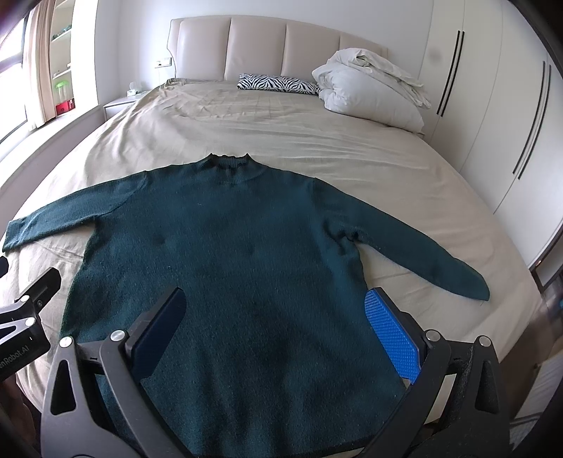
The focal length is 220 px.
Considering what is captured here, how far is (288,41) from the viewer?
124.0 centimetres

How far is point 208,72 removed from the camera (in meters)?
1.36

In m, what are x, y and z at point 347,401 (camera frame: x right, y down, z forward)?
(0.091, 0.216, 0.198)

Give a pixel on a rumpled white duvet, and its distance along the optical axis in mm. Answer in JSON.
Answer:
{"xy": [369, 95], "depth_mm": 917}

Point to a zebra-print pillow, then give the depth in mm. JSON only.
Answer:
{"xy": [278, 84], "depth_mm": 1296}

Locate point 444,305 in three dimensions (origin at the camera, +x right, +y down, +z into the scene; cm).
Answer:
(32.9, 15.0, 30.9)

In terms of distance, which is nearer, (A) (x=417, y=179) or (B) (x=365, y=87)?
(A) (x=417, y=179)

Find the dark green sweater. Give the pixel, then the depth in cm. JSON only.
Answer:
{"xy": [225, 261], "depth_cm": 32.6}

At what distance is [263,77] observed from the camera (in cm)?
130.2

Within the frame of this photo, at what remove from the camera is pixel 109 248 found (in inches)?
11.75

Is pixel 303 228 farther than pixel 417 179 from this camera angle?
No

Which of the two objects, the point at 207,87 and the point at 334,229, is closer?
the point at 334,229

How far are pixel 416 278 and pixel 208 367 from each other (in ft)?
1.25

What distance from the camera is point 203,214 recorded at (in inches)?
15.18

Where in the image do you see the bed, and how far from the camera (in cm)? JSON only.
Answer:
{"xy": [282, 127], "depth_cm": 74.3}

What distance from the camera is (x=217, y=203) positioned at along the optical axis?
40.8 cm

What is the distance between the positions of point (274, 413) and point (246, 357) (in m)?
0.08

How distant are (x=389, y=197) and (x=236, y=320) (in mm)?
467

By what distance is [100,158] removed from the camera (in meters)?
0.48

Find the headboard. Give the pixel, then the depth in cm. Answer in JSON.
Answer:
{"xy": [274, 46], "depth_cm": 126.6}

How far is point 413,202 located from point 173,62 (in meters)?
1.96

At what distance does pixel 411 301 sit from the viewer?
0.31 metres
